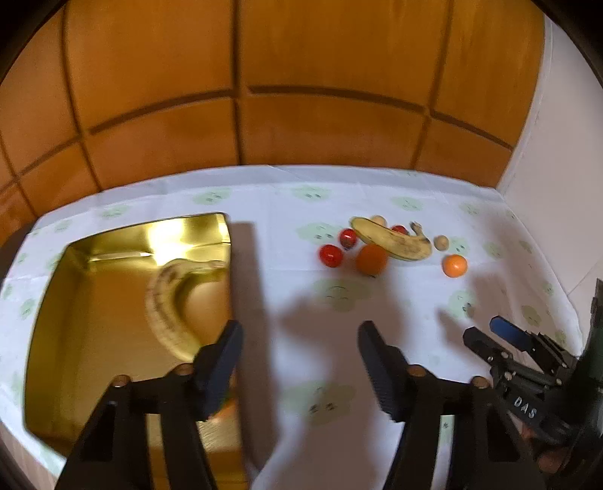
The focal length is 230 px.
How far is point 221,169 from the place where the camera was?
41.3cm

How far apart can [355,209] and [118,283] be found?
14.70 inches

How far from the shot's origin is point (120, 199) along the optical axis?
358 millimetres

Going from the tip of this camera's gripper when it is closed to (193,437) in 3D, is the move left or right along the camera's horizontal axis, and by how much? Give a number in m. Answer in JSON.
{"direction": "left", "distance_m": 0.028}

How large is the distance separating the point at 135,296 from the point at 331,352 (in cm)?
24.0

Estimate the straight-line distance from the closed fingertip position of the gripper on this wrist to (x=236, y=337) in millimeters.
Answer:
41

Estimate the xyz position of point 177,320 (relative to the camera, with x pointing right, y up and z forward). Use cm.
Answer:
(-11.5, -5.4, 19.3)

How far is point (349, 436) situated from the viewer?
0.533 ft

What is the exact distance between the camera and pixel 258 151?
16.61 inches

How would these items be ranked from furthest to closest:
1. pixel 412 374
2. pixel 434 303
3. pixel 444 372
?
pixel 434 303 → pixel 444 372 → pixel 412 374

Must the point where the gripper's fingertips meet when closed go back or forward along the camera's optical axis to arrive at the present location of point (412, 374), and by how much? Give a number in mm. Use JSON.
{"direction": "back", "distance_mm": 58}

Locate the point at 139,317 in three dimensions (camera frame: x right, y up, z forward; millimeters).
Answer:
(-185, -64, 216)

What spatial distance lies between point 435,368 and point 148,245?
0.383 metres

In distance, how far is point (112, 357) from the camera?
0.180 meters

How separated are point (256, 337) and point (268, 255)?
0.109 metres

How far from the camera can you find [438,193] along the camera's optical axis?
430 millimetres

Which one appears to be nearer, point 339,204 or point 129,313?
point 129,313

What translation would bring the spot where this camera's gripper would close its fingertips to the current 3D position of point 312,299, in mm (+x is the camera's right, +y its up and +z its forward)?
(14, -6, 125)

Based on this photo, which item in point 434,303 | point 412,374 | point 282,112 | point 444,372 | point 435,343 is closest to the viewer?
point 412,374

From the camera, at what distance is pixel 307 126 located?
15.38 inches

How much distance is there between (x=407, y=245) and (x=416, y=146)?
1.009 feet

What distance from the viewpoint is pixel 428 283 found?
282mm

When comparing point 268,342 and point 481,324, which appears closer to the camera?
point 268,342

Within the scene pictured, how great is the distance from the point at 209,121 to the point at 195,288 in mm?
315

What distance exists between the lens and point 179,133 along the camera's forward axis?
1.168 feet

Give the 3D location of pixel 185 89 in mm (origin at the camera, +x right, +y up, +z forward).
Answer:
(-203, 308, 290)

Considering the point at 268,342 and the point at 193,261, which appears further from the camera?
the point at 193,261
